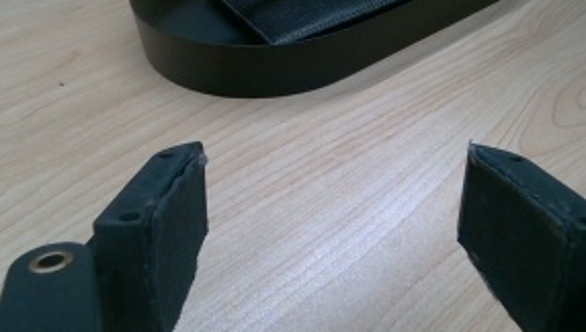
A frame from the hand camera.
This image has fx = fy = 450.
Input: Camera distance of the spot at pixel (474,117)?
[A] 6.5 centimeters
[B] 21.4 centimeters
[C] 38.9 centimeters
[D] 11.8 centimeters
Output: B
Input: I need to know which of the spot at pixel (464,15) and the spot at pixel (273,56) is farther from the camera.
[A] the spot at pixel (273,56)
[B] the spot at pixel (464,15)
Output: B
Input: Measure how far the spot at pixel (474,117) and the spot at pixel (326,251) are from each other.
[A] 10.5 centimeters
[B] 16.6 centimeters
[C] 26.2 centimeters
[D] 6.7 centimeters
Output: A
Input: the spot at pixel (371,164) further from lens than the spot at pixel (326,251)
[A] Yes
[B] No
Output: A
